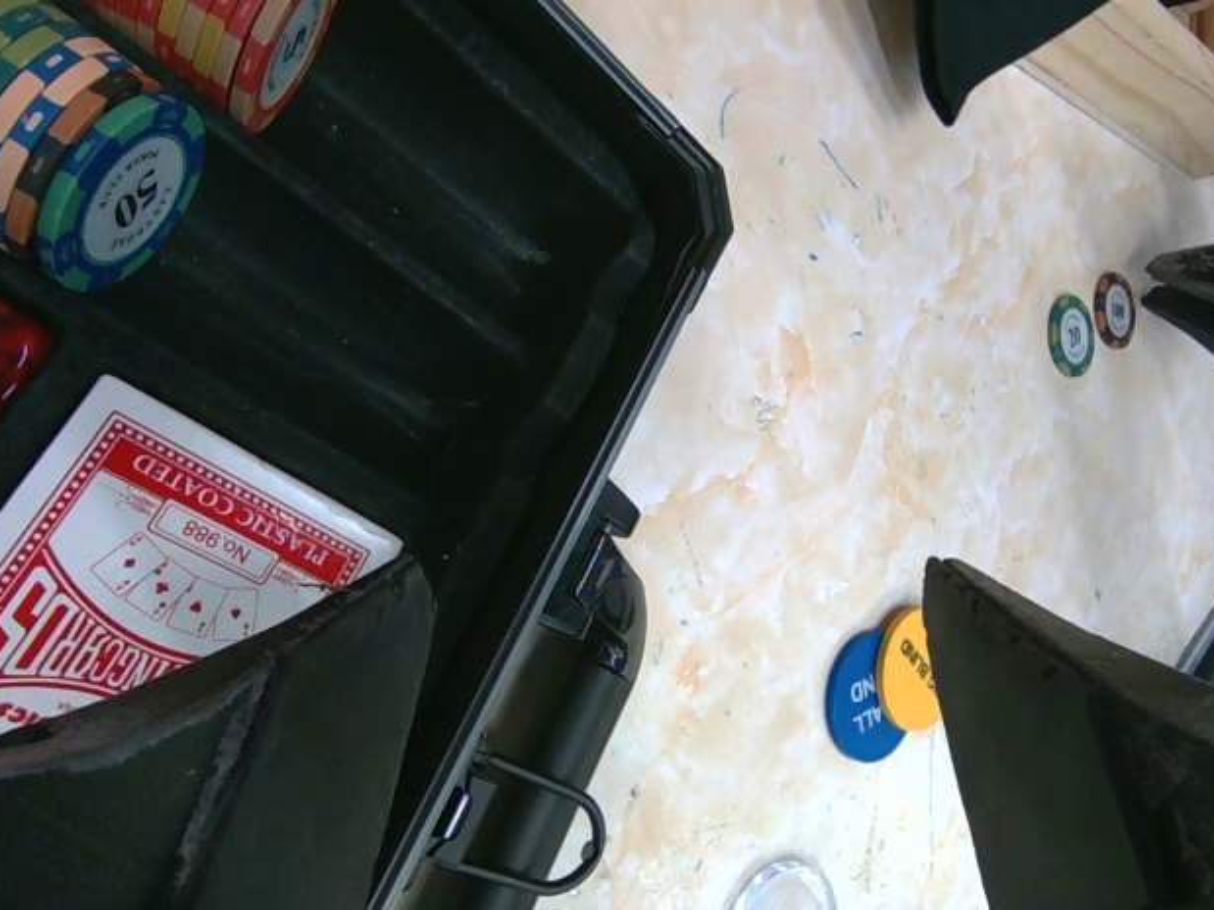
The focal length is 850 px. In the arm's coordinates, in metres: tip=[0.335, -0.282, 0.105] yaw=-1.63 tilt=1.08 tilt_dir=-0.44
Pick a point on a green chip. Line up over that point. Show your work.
Green chip: pixel (1067, 318)
Spot straight below the gripper: (566, 573)
Error right in the picture ~ 0.303 m
Error up in the picture ~ 0.117 m
Picture right, in the arm's axes = (cos(yaw), sin(yaw)) = (cos(-1.63), sin(-1.63)) = (-0.059, -0.998)
Picture up, in the arm's axes = (-sin(yaw), cos(yaw)) = (0.998, -0.059)
Move = error right * picture right + error up * picture up = 0.303 * (-0.059, -0.998) + 0.117 * (0.998, -0.059) = (0.099, -0.309) m
Goal = tip + move = (0.335, -0.282) + (0.099, -0.309) = (0.434, -0.591) m
Length of the move = sqrt(0.099**2 + (-0.309)**2) = 0.324 m
Lined up before the move (within 0.02 m)? 0.324 >= 0.02, so no
